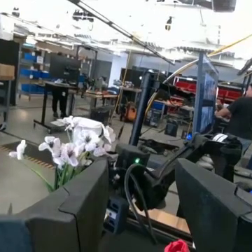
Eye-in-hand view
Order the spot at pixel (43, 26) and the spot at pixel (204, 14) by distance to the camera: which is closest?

spot at pixel (204, 14)

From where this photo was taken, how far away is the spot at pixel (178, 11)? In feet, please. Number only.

17.0

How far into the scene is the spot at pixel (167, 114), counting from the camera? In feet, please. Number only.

18.4

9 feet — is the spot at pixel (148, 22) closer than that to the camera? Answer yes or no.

No

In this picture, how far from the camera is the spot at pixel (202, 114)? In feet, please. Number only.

3.9

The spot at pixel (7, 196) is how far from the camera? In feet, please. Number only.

7.4

